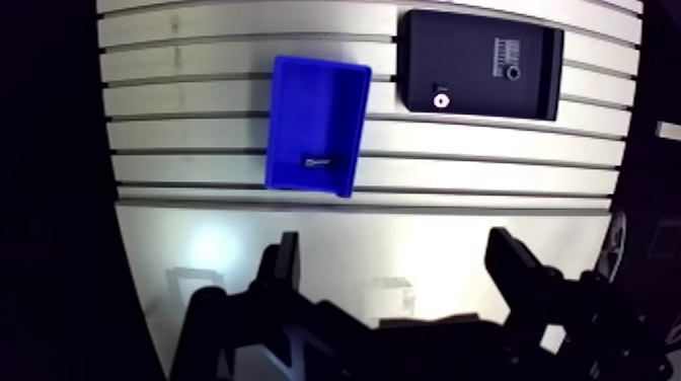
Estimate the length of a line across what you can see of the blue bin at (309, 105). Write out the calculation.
Actual size ≈ 10.2 cm
Opposite edges: (269, 121), (362, 132)
Size in pixels = sqrt((362 - 269)^2 + (132 - 121)^2) = 94 px
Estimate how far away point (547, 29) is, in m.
0.41
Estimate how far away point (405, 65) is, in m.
0.44
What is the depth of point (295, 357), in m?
0.11
